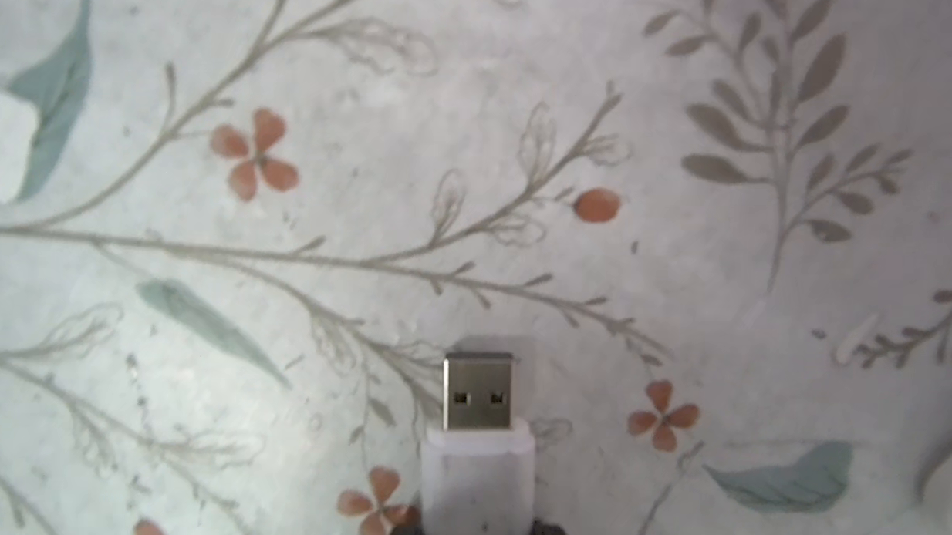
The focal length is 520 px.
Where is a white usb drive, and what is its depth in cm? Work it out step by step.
Pixel: (480, 449)
Endpoints: (422, 506), (533, 506)
Span in the image = 533 - 422 = 111 px
Actual span ≈ 1.9 cm
Distance = focal length * actual span / span in the image = 520 * 1.9 / 111 = 8.9 cm
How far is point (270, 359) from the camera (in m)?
0.092
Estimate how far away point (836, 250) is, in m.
0.092
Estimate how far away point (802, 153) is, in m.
0.090
